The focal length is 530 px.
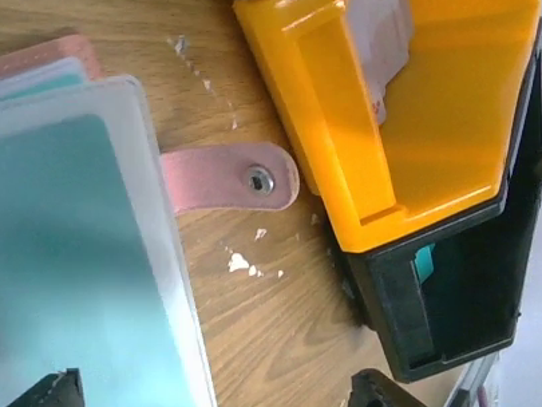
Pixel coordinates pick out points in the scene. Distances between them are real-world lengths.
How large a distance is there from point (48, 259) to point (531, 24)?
0.908 ft

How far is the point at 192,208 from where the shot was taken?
16.9 centimetres

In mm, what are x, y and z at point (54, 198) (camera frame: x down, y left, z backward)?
(-1, 47, -109)

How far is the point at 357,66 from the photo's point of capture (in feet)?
0.591

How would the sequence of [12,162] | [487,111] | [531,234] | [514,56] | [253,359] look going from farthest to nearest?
[531,234] > [514,56] > [487,111] > [253,359] > [12,162]

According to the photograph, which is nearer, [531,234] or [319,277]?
[319,277]

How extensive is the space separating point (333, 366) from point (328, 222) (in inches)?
3.30

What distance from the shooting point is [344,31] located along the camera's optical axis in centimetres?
17.0

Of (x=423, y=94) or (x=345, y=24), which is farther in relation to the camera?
(x=423, y=94)

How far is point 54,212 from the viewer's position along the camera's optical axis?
110 millimetres

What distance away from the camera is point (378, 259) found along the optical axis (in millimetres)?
234

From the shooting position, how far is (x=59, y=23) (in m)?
0.132

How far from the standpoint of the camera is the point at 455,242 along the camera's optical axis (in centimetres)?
35.7

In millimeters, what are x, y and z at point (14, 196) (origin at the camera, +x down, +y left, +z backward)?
(-2, 54, -105)

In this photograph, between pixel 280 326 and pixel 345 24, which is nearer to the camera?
pixel 345 24

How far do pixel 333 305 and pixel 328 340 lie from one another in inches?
0.75

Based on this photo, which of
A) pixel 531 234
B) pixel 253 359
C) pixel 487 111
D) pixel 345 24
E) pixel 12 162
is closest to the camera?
pixel 12 162

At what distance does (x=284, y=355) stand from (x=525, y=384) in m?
0.650

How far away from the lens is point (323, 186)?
0.679ft

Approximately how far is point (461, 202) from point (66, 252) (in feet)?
0.559

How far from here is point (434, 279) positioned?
1.134ft

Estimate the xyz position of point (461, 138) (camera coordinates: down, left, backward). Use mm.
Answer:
(-29, -85, -250)

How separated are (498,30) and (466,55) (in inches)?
0.89
